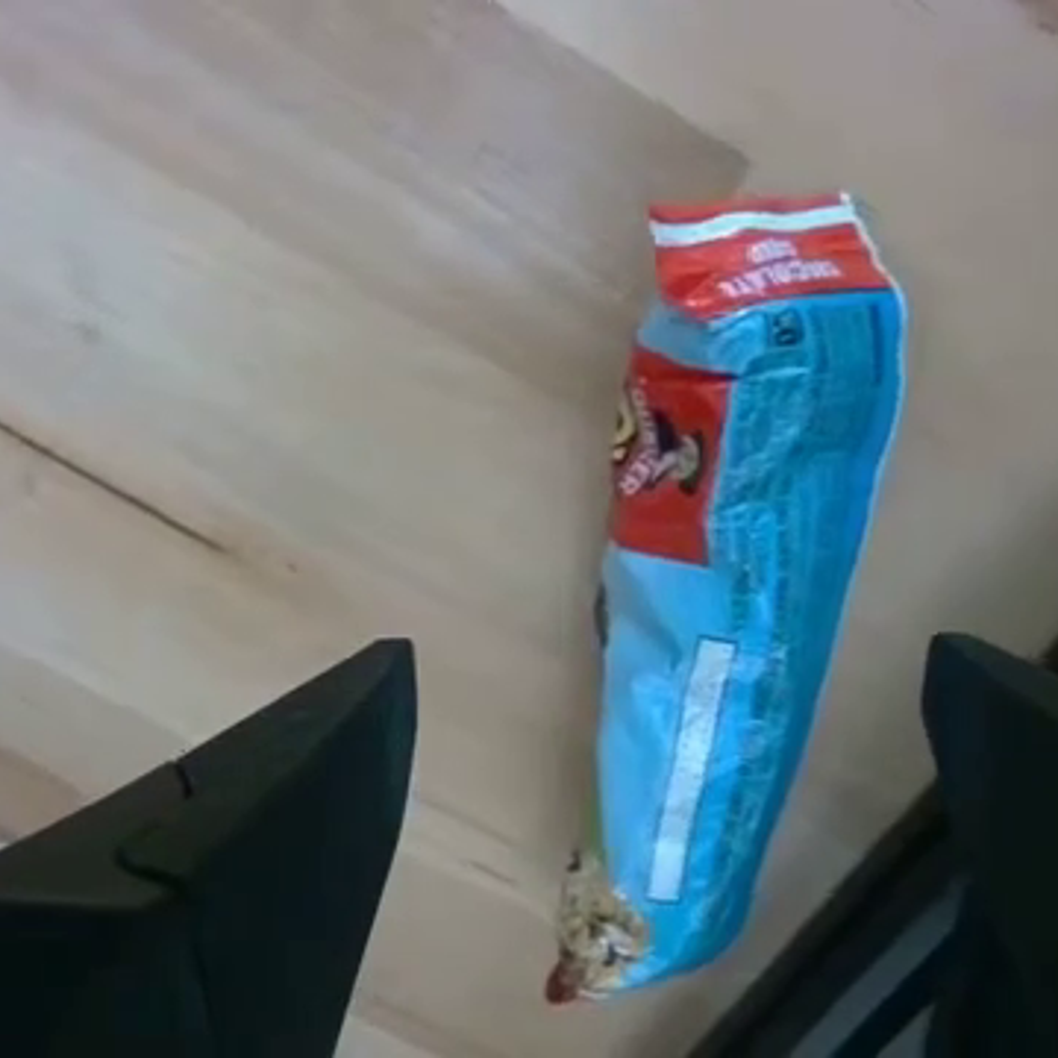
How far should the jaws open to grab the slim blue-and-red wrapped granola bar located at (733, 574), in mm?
35 millimeters
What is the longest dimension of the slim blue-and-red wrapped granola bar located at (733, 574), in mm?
120 millimeters
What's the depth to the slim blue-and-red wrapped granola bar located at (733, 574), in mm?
129 millimeters
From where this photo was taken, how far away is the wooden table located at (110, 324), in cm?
14.5 centimeters
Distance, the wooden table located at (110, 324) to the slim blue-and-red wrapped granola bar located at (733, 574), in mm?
101 millimeters
